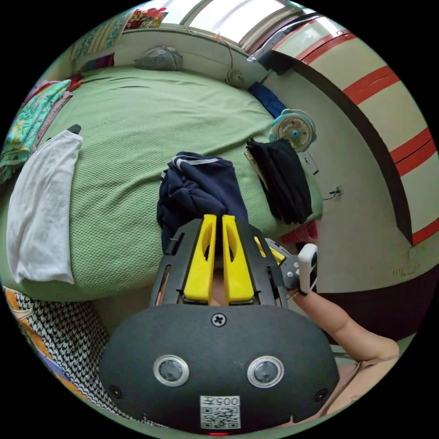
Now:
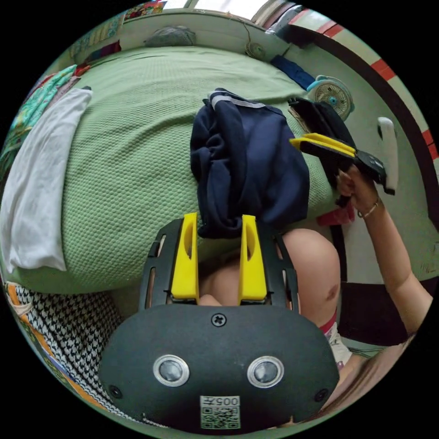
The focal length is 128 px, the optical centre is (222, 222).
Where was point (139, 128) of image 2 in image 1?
[121, 185]
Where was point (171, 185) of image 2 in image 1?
[145, 230]
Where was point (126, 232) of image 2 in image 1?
[117, 259]
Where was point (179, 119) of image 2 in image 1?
[149, 178]
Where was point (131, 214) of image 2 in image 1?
[120, 248]
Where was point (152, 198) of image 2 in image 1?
[133, 238]
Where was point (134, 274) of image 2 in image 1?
[122, 286]
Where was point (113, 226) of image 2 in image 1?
[108, 255]
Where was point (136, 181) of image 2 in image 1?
[122, 227]
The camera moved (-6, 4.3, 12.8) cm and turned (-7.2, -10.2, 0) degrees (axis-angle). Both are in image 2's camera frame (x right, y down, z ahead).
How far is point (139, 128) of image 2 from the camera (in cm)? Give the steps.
Match in image 1: (121, 185)
Lens distortion: too large to triangulate
Estimated depth ~ 17.5 cm
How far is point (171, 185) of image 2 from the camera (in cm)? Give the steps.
Match in image 1: (145, 230)
Lens distortion: too large to triangulate
Estimated depth ~ 19.4 cm
